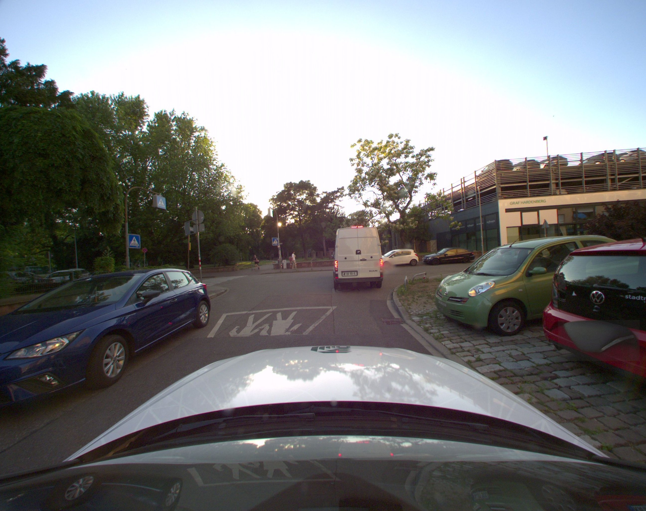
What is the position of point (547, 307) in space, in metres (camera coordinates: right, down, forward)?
(2.76, 0.66, 3.04)

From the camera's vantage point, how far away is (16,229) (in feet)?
23.9

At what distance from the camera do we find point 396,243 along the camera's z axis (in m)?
41.5

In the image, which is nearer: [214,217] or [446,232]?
[214,217]

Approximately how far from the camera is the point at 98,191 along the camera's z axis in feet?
22.1

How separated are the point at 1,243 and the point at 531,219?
1359 inches

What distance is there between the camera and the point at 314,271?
74.4 ft

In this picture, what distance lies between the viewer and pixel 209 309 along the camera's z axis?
5.91 metres

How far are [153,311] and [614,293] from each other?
5.73m

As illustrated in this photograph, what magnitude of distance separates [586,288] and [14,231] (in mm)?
13162

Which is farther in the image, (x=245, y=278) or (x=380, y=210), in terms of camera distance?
(x=380, y=210)

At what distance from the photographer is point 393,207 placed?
23.4m

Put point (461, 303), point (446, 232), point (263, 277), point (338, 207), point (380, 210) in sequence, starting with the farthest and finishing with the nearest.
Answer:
point (338, 207)
point (446, 232)
point (380, 210)
point (263, 277)
point (461, 303)

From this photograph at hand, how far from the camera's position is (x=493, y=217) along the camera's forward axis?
83.5 ft

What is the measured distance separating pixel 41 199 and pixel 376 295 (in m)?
9.70

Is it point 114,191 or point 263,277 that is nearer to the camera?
point 114,191

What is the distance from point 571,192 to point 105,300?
37613 millimetres

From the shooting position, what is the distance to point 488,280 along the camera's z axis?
4.37m

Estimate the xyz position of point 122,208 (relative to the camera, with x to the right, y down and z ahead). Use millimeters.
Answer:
(-6730, -1460, 7920)

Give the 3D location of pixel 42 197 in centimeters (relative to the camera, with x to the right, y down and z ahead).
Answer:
(-709, -138, 602)

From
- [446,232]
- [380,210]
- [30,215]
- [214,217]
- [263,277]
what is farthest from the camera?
[446,232]

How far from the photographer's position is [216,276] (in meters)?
23.2

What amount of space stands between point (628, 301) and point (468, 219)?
31.3 m
